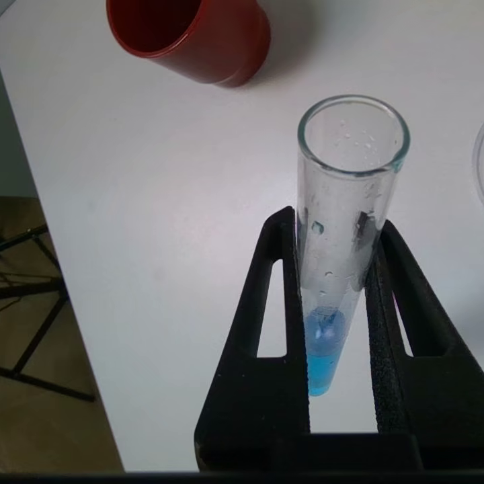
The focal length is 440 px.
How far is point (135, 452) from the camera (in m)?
0.404
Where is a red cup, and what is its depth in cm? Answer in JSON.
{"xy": [203, 37], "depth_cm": 26.3}
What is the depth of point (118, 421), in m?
0.412
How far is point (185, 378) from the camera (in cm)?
37.6
